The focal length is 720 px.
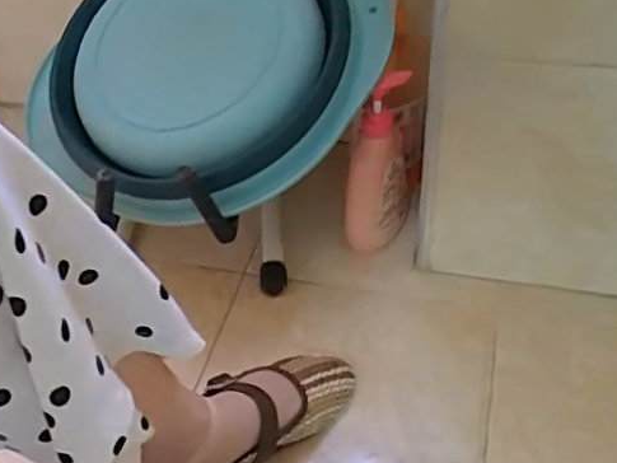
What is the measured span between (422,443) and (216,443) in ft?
0.662

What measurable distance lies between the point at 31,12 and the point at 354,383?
0.697m

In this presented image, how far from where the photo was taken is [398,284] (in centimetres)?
84.3

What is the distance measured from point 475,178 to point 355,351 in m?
0.231

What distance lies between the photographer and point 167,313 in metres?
0.465

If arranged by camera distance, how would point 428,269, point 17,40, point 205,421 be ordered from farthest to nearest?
point 17,40
point 428,269
point 205,421

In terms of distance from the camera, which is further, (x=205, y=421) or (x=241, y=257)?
(x=241, y=257)

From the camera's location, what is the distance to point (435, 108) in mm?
764

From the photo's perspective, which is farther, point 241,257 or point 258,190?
point 241,257

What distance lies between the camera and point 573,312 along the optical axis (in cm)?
79.0

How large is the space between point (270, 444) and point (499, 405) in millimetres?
233

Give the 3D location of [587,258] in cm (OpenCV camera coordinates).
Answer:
(30.7, 3.0, 78.1)

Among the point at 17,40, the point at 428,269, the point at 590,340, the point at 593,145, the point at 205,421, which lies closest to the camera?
the point at 205,421

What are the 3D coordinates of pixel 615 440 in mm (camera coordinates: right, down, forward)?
(292, 199, 673)

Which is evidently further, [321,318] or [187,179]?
[321,318]

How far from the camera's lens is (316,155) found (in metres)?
0.715

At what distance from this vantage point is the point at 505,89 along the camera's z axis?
2.273ft

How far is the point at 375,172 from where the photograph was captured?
790 millimetres

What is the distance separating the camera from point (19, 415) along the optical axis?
1.286ft

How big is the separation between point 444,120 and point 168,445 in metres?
0.434

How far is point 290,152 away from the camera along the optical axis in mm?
715

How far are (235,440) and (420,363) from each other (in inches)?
8.93

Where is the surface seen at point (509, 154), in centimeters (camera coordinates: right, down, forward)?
(21.1, -8.1, 74.7)
